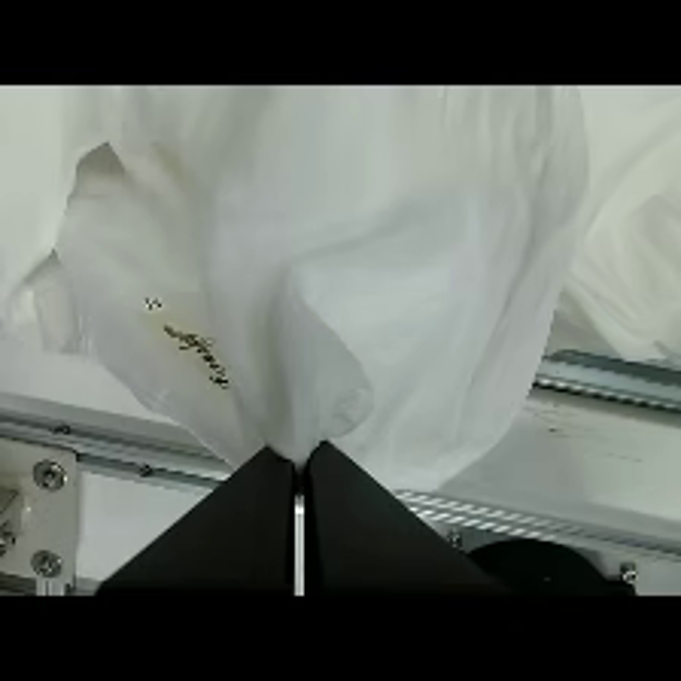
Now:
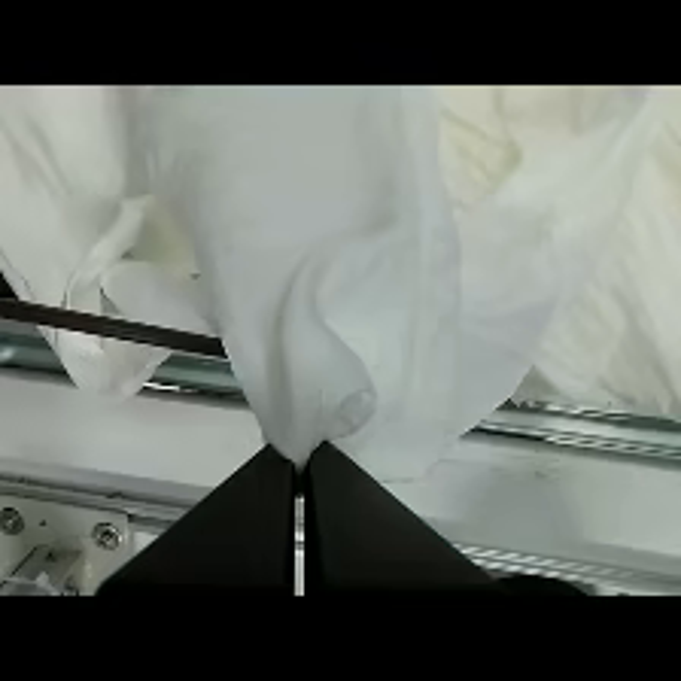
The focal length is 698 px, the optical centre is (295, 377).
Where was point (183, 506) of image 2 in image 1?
[142, 447]
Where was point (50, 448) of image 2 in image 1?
out of view
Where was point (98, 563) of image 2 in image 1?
[39, 506]
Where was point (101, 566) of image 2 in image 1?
[42, 509]
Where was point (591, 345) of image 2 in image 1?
[659, 292]
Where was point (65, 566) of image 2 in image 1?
[2, 510]
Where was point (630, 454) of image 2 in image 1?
[660, 413]
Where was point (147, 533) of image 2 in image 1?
[97, 474]
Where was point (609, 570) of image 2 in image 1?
[616, 534]
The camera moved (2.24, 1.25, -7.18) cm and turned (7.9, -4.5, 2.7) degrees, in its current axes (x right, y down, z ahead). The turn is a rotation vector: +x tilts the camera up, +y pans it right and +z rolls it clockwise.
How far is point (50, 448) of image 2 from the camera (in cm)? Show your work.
Same point in image 1: out of view, so can't triangulate
Depth ~ 49.5 cm
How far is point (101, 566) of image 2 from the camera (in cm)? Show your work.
Same point in image 1: (42, 509)
Lens distortion: small
Without the rotation = (42, 509) rotated by (-7.9, 4.5, -2.7) degrees = (103, 618)
Shift in y = 618 - 566 = 52 px
Pixels from centre = 618 - 377 = 241 px
Depth = (focal length * move down - pixels from centre * move ahead) / shift = (698 * 1.25 - 241 * (-7.18)) / 52 = (872.5 - (-1730.38)) / 52 = 2602.88 / 52 = 50.1 cm
